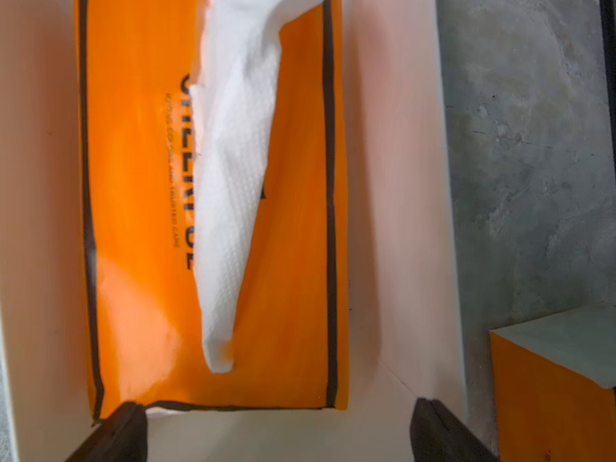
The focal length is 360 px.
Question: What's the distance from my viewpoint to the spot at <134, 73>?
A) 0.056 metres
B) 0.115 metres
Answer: B

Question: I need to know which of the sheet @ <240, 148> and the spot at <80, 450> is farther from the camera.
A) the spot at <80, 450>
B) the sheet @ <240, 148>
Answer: B

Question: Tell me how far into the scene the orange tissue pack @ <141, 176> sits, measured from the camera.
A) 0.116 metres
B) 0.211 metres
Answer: A

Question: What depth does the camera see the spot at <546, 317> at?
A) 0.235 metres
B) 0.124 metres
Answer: A

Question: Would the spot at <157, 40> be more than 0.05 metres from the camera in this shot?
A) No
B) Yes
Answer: B

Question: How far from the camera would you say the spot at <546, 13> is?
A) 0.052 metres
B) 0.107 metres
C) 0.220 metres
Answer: C

